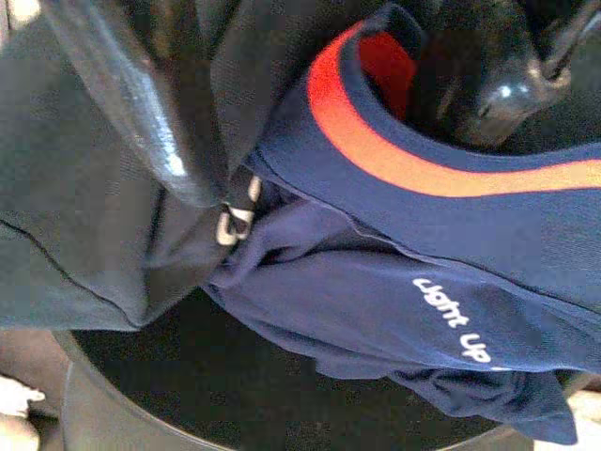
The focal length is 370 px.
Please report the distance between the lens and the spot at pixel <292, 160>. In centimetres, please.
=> Depth: 11.0 cm.
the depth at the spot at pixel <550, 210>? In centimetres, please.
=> Its depth is about 9.1 cm.
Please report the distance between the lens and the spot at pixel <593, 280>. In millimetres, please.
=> 102 mm or so.
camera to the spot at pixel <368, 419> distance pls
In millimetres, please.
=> I'd say 274 mm.
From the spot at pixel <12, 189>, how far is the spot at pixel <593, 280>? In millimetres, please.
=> Just about 157 mm.
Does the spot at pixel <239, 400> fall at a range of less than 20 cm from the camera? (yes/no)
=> No.
